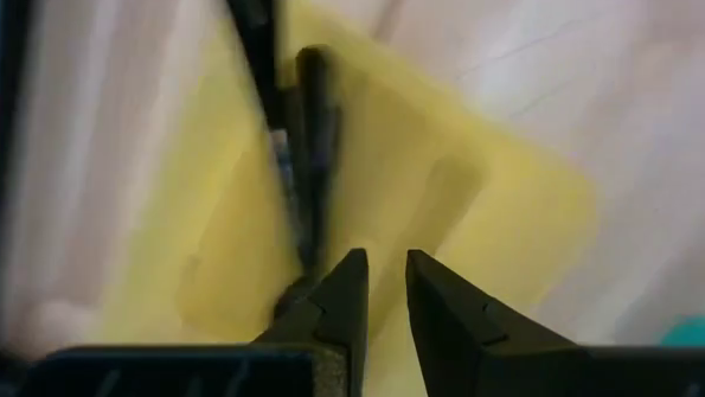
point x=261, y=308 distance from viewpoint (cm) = 20.9
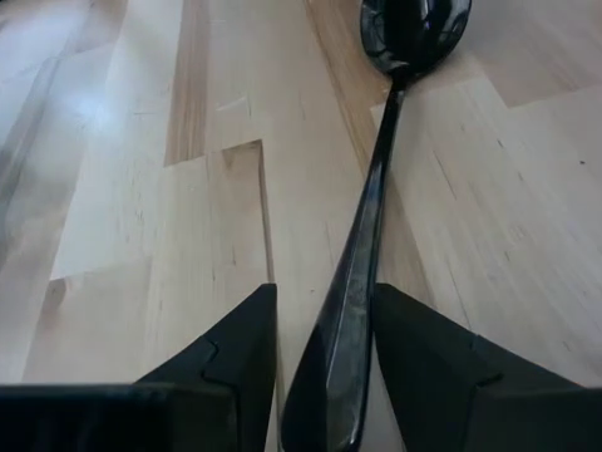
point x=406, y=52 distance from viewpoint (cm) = 15.4
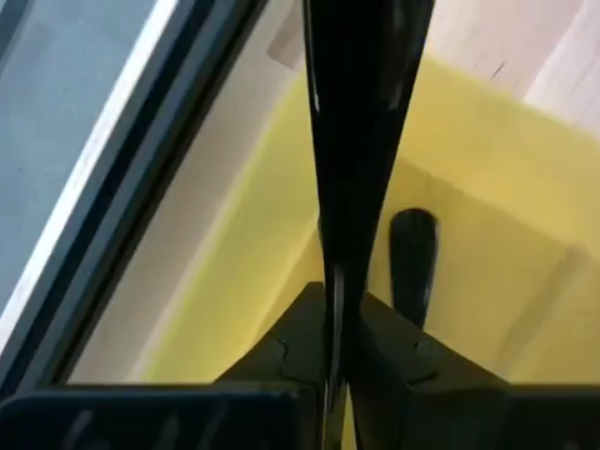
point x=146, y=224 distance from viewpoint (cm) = 15.9
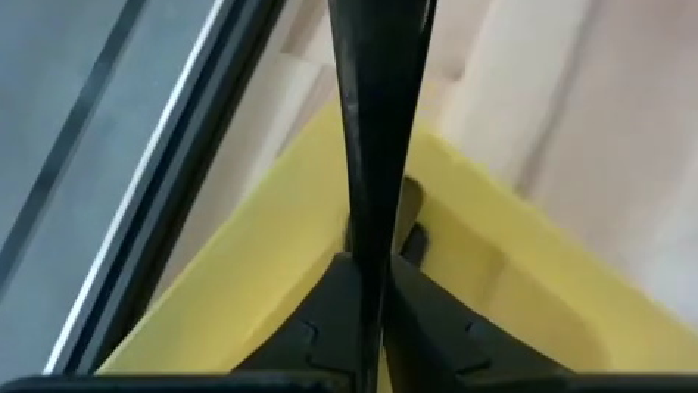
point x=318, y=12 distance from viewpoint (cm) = 22.9
